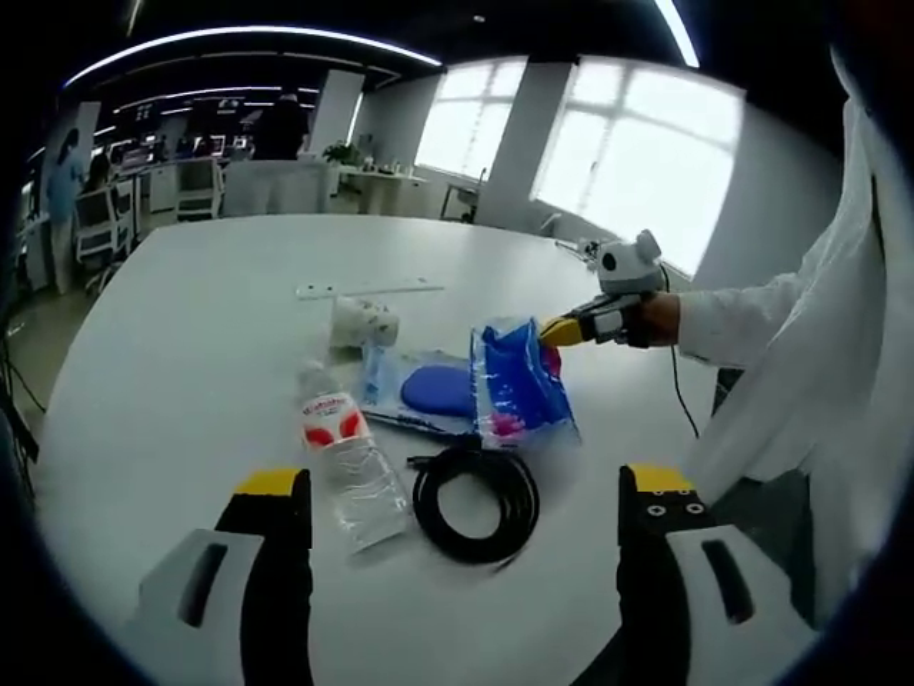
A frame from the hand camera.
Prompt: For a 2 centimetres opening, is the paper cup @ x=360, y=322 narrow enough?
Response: No

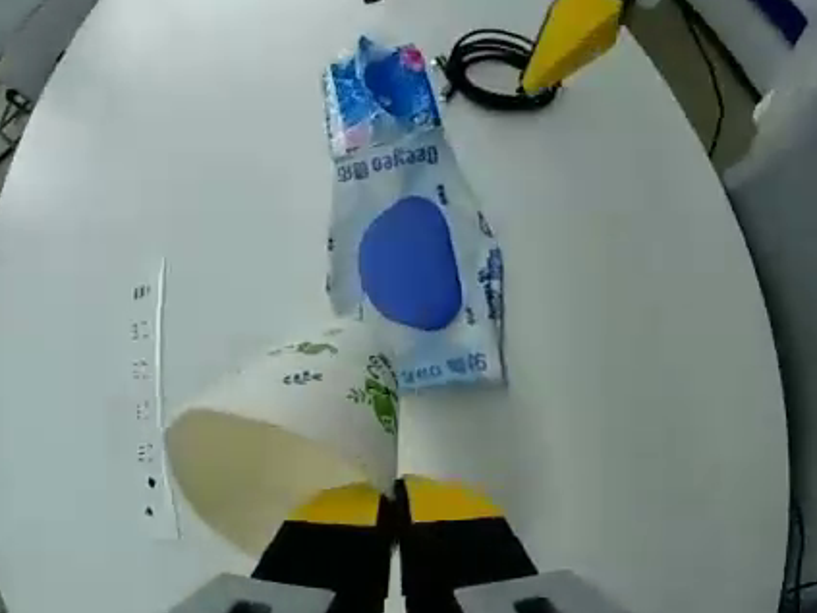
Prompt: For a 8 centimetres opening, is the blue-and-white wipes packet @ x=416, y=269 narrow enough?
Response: No

